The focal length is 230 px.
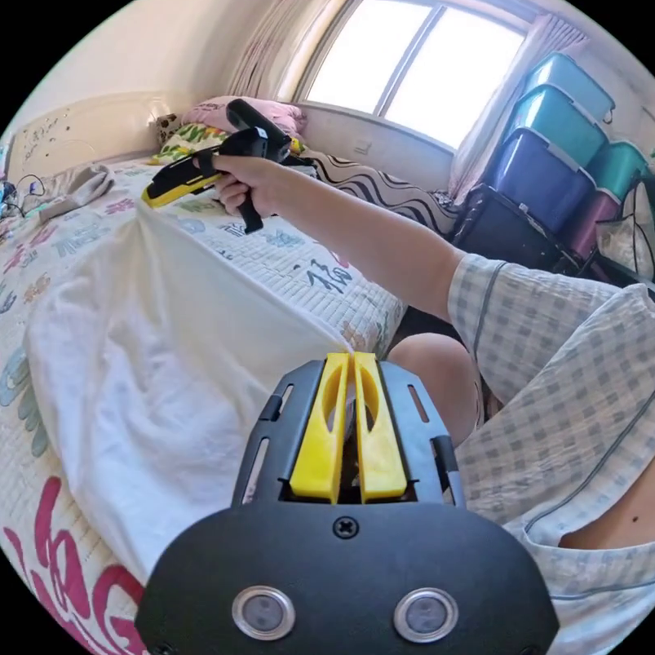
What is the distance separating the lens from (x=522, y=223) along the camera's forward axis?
65.9cm

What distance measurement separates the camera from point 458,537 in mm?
33

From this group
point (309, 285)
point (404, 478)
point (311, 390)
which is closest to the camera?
point (404, 478)

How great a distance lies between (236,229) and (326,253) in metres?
0.206

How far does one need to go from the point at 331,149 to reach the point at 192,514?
1888 millimetres

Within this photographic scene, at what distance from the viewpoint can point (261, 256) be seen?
40.8cm

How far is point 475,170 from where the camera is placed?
93.3 centimetres

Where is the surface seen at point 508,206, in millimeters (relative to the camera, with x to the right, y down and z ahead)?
(700, -506, 660)

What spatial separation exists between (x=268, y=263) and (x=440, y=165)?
145.0 centimetres

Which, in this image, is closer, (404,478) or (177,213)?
(404,478)

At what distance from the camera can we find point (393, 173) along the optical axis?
131.3 cm

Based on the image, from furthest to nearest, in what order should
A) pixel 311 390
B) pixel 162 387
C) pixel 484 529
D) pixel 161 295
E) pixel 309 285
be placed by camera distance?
pixel 309 285 > pixel 161 295 > pixel 162 387 > pixel 311 390 > pixel 484 529

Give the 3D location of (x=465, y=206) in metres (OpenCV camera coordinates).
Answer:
(0.689, -0.644, 0.958)

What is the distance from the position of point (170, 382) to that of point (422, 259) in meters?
0.287

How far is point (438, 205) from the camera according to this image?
3.432 ft

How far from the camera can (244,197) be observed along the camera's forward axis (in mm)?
255

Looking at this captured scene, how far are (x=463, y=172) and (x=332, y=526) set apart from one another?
1549mm

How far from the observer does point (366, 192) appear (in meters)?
1.151

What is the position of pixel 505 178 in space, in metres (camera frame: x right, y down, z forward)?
(0.714, -0.653, 0.656)

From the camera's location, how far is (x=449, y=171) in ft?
3.739

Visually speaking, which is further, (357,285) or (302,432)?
(357,285)

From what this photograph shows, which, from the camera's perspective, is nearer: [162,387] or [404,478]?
[404,478]

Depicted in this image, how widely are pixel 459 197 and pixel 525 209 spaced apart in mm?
460
